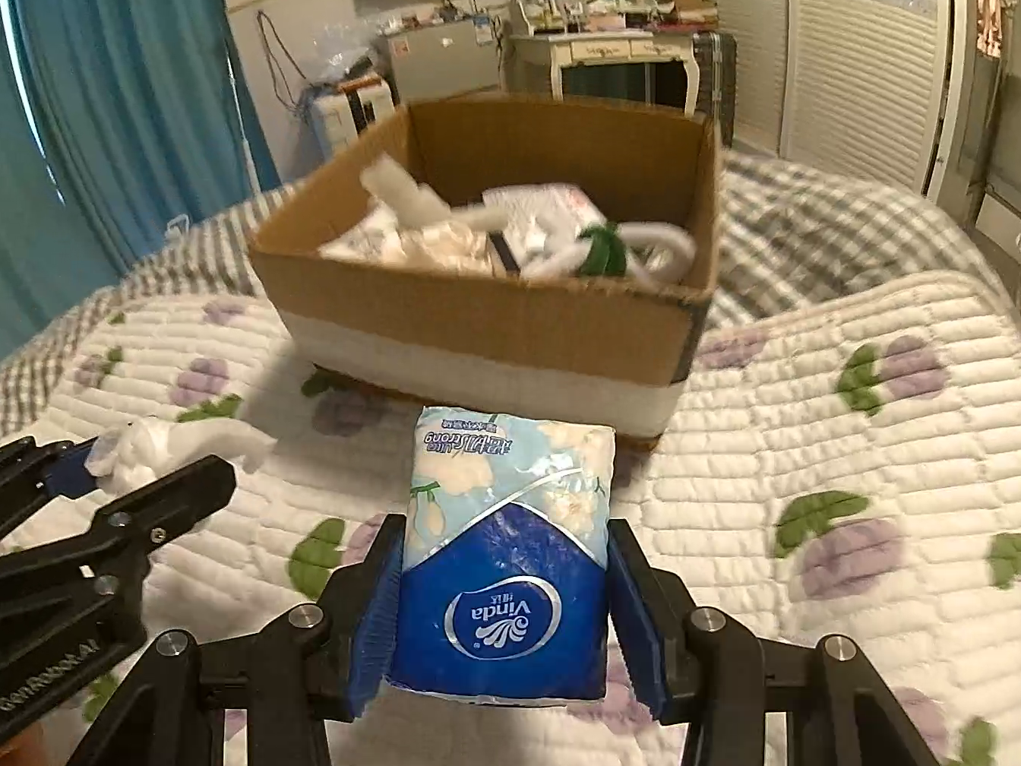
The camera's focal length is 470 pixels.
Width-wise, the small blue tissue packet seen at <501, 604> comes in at 0.047 m.
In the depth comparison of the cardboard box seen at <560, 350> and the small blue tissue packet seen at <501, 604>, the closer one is the small blue tissue packet.
